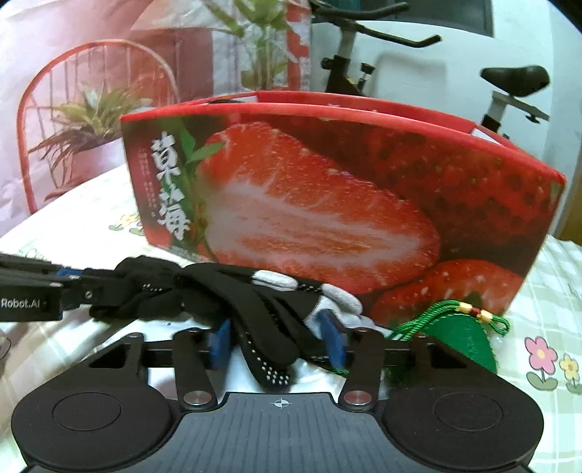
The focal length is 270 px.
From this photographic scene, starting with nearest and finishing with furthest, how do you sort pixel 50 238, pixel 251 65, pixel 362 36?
pixel 50 238 → pixel 251 65 → pixel 362 36

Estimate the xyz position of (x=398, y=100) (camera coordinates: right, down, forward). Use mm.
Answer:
(533, -677, 973)

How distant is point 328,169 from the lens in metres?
0.128

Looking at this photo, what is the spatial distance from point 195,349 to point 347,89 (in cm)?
104.8

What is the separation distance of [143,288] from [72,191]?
39.5cm

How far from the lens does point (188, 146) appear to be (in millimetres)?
161

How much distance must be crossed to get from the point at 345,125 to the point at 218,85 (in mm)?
687

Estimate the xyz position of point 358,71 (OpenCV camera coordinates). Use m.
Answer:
(0.302, -0.688, 0.822)

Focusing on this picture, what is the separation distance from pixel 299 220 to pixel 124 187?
365mm

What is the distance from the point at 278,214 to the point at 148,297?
0.105m

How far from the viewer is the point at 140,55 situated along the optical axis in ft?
1.445

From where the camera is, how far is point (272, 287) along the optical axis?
0.164 metres

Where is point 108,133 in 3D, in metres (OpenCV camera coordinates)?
(-0.387, -0.275, 0.487)

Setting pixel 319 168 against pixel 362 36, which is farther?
pixel 362 36

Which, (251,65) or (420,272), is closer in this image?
(420,272)

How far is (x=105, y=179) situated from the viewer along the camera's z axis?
1.411 ft

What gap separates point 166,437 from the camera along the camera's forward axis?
4.3cm

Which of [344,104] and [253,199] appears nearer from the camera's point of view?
[253,199]

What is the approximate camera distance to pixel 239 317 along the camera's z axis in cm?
14.3

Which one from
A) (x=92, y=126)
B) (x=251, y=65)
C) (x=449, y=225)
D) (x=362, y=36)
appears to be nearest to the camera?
(x=449, y=225)

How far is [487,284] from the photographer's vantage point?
0.376ft

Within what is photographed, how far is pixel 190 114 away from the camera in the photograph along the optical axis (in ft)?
0.481

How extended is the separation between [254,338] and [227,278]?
0.042m
